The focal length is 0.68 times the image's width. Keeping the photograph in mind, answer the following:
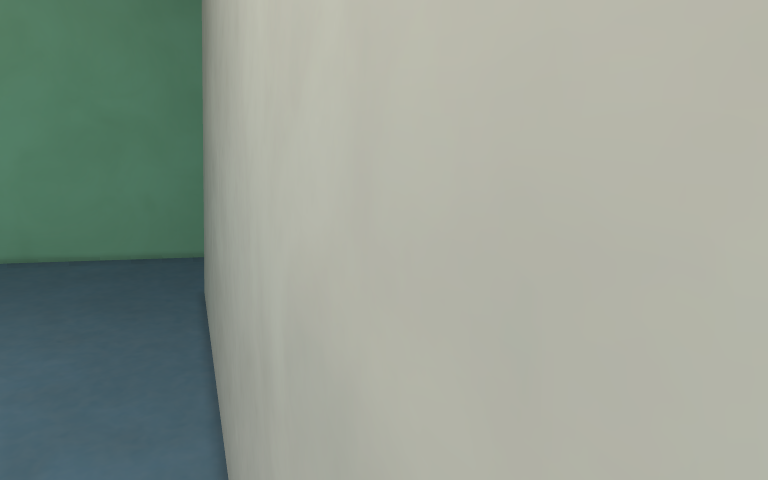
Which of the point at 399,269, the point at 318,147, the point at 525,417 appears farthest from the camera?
the point at 318,147

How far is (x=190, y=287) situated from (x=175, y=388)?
0.813 meters

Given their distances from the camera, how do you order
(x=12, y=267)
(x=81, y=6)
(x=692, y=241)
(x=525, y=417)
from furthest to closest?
(x=12, y=267) → (x=81, y=6) → (x=525, y=417) → (x=692, y=241)

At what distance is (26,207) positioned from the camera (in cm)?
240.5

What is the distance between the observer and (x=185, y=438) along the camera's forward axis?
141.5cm

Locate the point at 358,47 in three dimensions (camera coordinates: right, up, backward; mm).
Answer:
(-15, 112, -307)

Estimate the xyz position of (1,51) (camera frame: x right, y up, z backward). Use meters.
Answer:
(-1.593, 0.785, -2.203)

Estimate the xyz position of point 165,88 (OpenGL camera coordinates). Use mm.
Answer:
(-1016, 704, -2459)

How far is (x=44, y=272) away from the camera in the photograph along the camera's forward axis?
2.385m

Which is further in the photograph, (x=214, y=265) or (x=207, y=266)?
(x=207, y=266)

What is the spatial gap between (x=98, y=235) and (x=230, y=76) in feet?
6.216

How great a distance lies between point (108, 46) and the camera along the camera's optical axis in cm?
233.0

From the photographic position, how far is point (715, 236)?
0.105 meters

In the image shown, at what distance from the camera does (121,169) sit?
8.189 feet

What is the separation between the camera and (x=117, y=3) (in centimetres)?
229.5

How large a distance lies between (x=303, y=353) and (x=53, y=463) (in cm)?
119.0

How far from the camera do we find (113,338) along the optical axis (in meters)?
1.882

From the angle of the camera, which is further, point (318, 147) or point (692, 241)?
point (318, 147)

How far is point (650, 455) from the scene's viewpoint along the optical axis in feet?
0.397

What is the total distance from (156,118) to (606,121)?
104.81 inches

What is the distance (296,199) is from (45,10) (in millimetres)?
2380

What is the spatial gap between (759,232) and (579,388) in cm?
6.3

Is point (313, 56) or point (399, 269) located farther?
point (313, 56)
